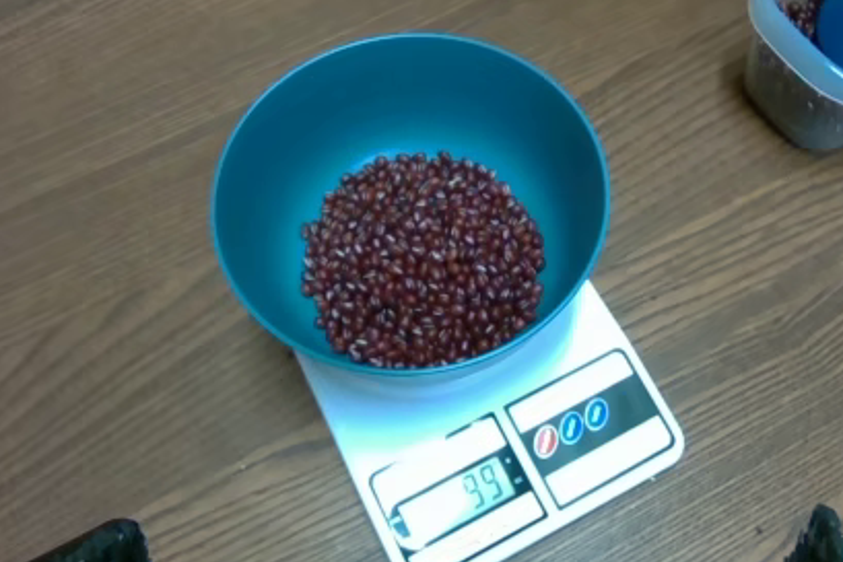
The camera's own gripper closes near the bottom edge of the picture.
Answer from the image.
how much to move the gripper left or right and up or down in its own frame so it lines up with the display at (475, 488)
You'd move 2mm to the left and 139mm down.
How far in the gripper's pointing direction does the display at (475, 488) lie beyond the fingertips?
The display at (475, 488) is 181mm ahead.
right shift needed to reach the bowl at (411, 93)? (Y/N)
N
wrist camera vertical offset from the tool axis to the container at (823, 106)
Offset is 18mm up.
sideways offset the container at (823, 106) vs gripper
About 190mm to the right, I think.
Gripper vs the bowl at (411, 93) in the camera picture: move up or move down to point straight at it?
The gripper should go up.
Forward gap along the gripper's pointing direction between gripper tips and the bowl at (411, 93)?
284mm from the fingertips.
